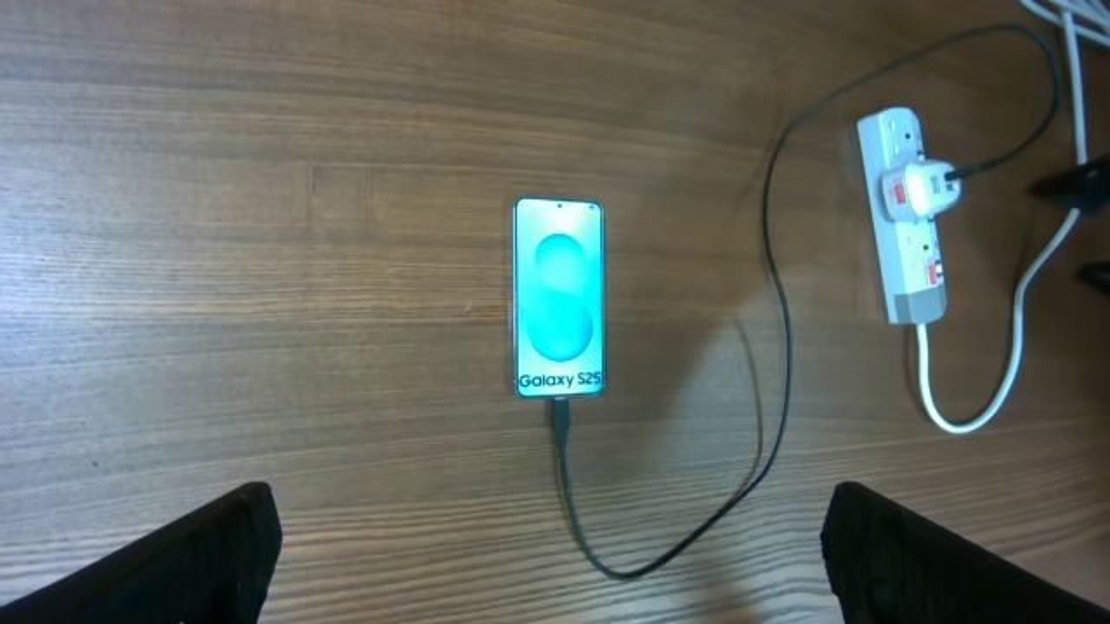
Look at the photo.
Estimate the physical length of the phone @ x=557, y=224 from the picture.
about 14.5 cm
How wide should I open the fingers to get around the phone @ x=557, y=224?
about 6.9 cm
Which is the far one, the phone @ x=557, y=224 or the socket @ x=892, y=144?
the socket
